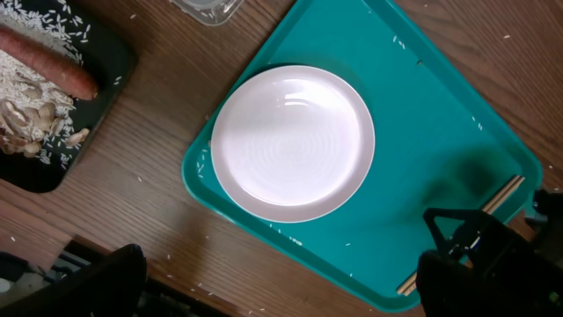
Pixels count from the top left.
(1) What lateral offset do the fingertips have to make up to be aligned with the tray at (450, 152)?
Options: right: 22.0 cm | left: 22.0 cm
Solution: right: 22.0 cm
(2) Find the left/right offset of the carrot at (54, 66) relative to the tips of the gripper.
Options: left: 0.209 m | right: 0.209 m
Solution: left: 0.209 m
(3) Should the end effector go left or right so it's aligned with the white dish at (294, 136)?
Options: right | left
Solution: right
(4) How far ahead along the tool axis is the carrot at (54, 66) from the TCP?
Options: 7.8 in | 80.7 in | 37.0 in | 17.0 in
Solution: 7.8 in
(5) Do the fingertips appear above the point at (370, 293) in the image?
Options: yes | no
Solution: yes
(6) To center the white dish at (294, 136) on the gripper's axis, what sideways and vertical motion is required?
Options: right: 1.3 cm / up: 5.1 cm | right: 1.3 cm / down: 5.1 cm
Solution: right: 1.3 cm / down: 5.1 cm
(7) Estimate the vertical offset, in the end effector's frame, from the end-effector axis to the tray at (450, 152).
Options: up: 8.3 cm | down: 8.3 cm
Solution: down: 8.3 cm
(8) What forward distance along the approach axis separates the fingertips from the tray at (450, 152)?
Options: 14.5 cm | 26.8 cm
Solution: 26.8 cm
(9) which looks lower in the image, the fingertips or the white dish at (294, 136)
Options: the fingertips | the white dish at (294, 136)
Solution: the fingertips
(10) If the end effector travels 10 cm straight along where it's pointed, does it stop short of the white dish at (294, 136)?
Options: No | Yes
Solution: Yes
